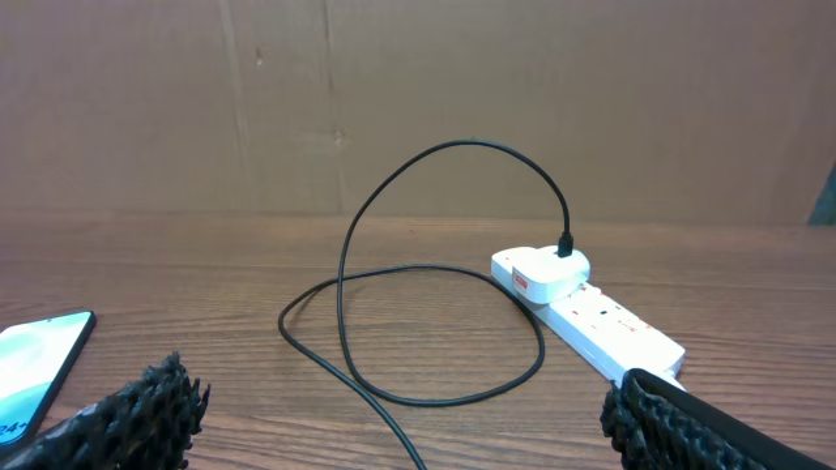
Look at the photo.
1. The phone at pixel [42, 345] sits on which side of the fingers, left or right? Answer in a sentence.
Aligning the TCP with the phone at pixel [42, 345] requires a shift to the left.
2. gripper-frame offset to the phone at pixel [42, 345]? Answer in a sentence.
The hand-frame displacement from the fingertips to the phone at pixel [42, 345] is 33.6 cm to the left, 17.7 cm down and 22.7 cm forward.
